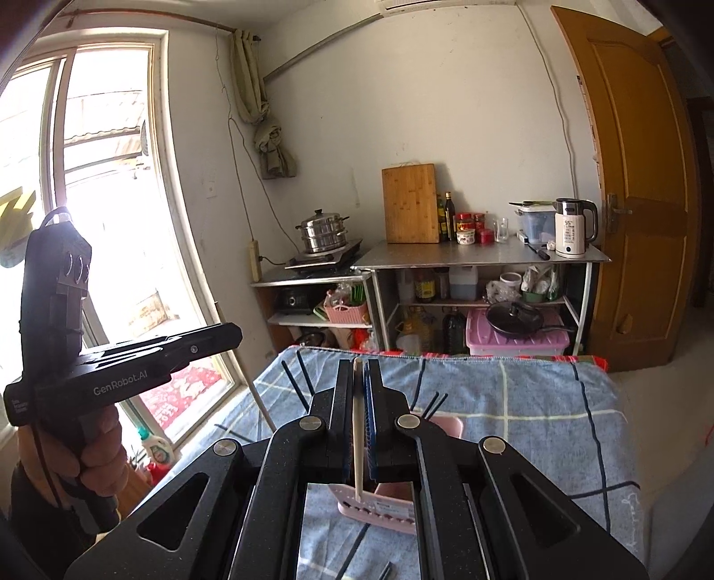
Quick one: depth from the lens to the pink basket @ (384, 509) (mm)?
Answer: 235
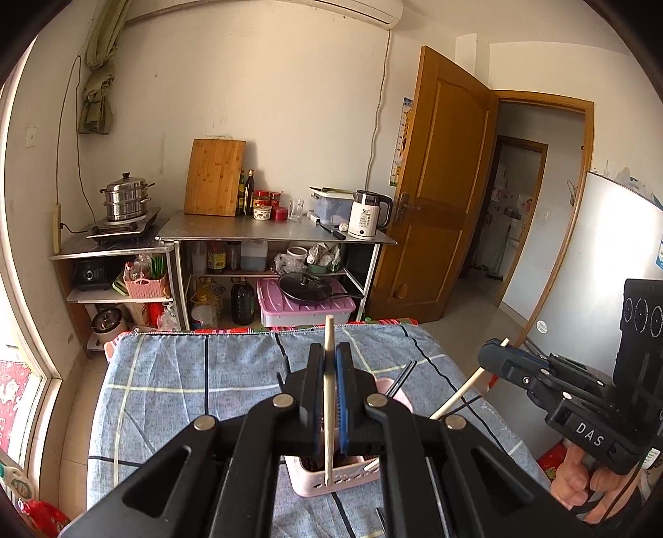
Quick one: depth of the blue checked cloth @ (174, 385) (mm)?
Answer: 376
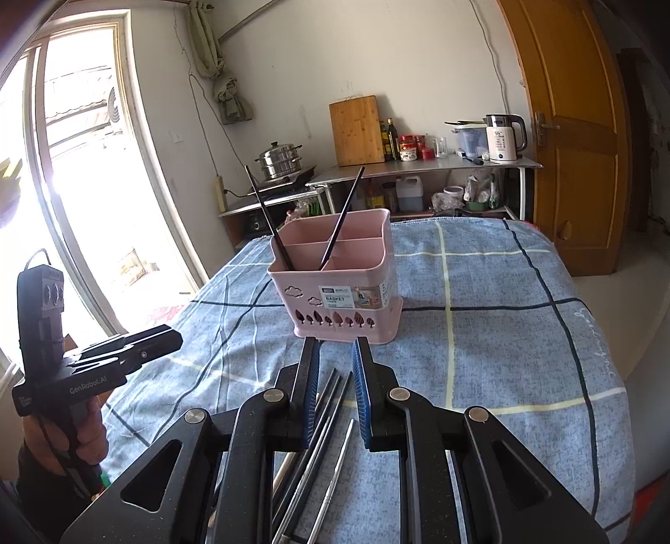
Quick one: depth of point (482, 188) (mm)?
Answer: 1260
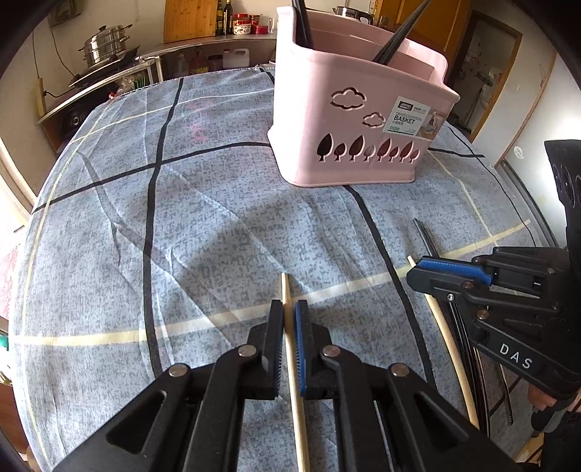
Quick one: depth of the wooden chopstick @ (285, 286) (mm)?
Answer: 130
